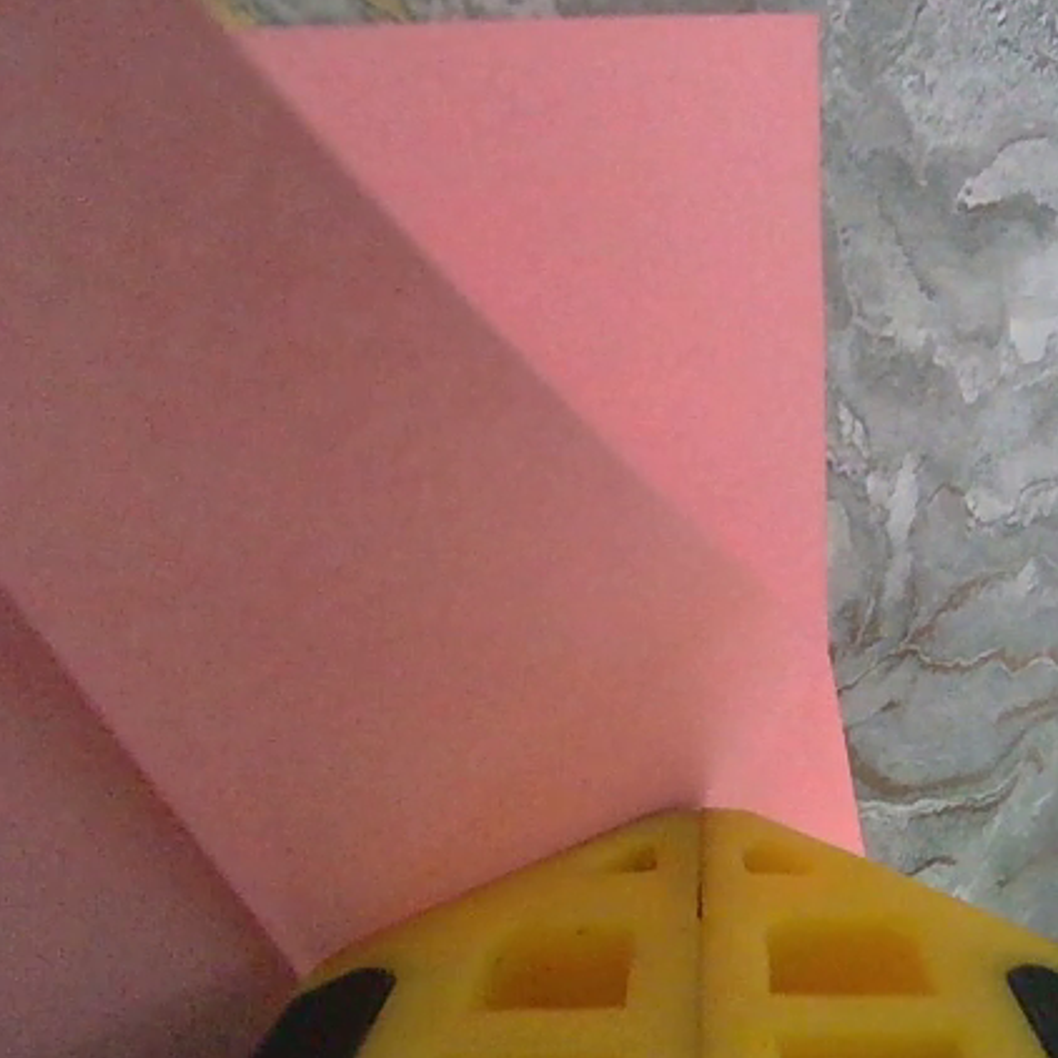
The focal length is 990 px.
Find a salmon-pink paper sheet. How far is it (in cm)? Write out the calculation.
Location: (352, 377)
Edges: (330, 30), (378, 926)
Span in the image = sqrt((378 - 330)^2 + (926 - 30)^2) = 897 px
Real span ≈ 5.9 cm
Depth = focal length * real span / span in the image = 990 * 5.9 / 897 = 6.5 cm
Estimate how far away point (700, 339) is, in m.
0.08
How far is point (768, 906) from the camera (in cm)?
7.1
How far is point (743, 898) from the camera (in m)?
0.07
